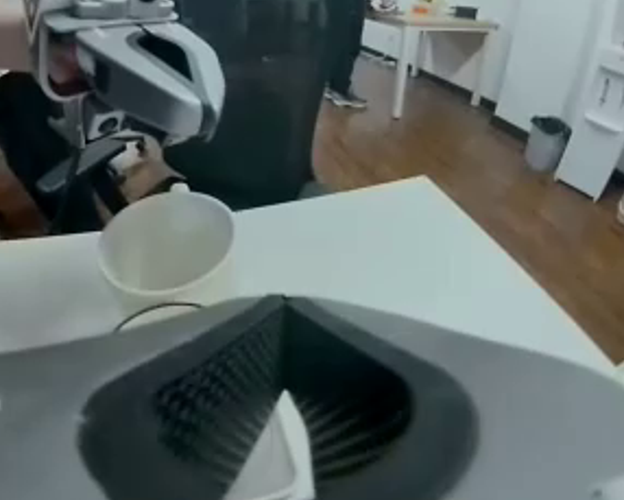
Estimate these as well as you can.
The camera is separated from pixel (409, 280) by 33 centimeters.
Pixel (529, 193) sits 164 centimeters from the camera.
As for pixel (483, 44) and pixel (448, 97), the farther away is pixel (448, 97).
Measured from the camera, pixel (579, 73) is 152 centimeters away.
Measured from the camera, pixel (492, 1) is 191 centimeters away.
